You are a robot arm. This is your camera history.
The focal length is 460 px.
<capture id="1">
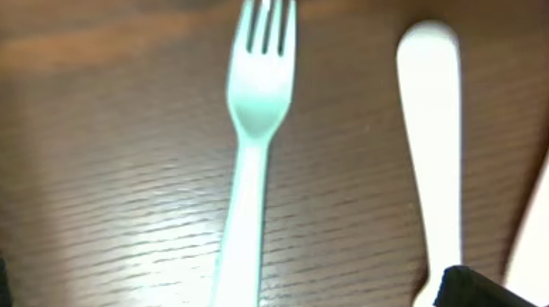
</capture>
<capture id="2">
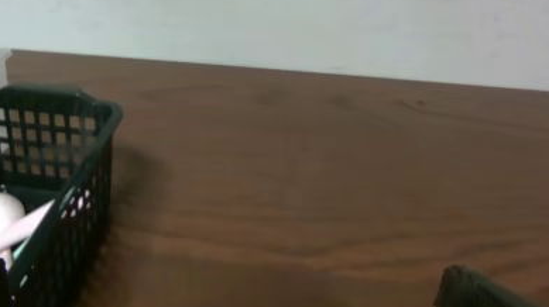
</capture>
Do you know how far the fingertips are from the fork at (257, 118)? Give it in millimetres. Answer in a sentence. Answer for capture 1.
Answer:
From the end effector fingertips to the fork at (257, 118) it is 106 mm.
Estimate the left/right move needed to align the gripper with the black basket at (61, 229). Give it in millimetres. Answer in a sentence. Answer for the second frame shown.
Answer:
To be in line with the black basket at (61, 229), the fingertips should slide 91 mm left.
